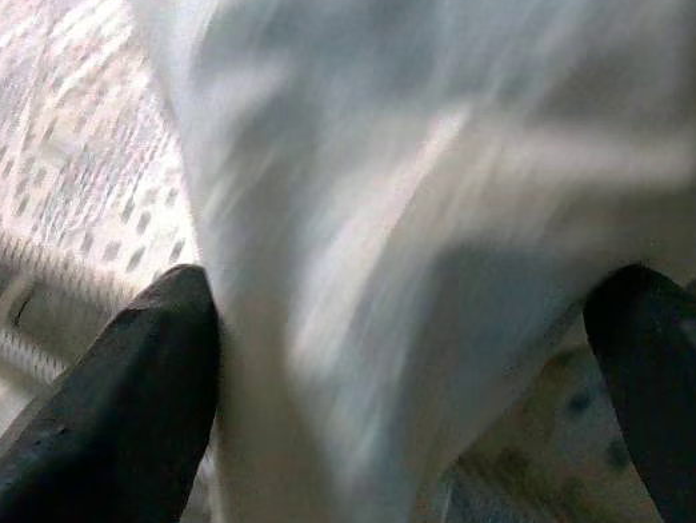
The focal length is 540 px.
depth margin the spot at (60, 250) over the spot at (580, 71): 7.8 in.
depth margin the spot at (55, 88) over the spot at (354, 118): 11.7 in.
the spot at (354, 118) to the spot at (222, 352) straight line: 1.6 in.
viewer distance to the spot at (222, 352): 3.4 in.
the spot at (667, 59) camera range: 2.8 in.
